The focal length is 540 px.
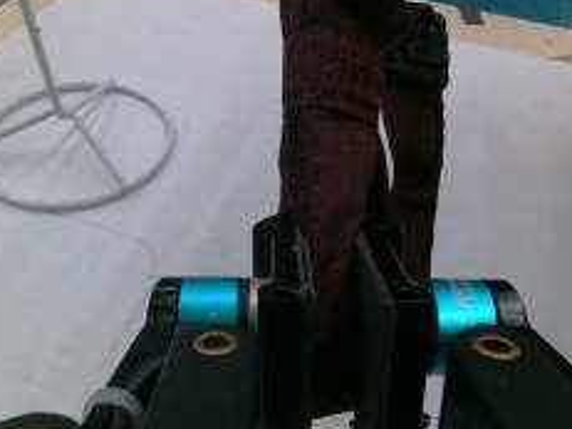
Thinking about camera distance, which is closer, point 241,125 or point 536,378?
point 536,378

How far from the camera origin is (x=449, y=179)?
0.38 m

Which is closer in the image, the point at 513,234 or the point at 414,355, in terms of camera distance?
the point at 414,355

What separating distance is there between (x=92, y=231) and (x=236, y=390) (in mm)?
283

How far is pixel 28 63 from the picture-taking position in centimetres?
44.2

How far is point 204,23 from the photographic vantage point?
50.4 cm

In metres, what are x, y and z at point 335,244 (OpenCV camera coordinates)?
(0.008, 0.005, 0.091)

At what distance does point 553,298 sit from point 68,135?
0.34 metres

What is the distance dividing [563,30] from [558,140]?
216 millimetres

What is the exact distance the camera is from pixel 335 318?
0.09 m

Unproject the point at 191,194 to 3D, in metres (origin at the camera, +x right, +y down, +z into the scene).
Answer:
(-0.061, -0.013, 0.350)

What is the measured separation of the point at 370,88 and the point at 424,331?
39 mm

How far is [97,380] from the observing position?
10.09 inches

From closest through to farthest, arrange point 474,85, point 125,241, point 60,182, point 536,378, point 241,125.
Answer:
point 536,378
point 125,241
point 60,182
point 241,125
point 474,85

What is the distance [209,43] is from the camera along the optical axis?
482mm

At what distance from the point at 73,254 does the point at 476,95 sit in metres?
0.34

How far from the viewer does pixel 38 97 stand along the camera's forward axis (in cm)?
40.5

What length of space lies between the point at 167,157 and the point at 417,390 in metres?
0.32

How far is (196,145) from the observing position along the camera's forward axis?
38.4cm

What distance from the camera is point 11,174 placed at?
0.35 m

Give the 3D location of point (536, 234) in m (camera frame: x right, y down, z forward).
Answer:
(0.162, 0.013, 0.351)

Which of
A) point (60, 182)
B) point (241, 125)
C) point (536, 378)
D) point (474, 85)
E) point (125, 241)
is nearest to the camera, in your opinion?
point (536, 378)

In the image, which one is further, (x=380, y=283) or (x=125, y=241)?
(x=125, y=241)
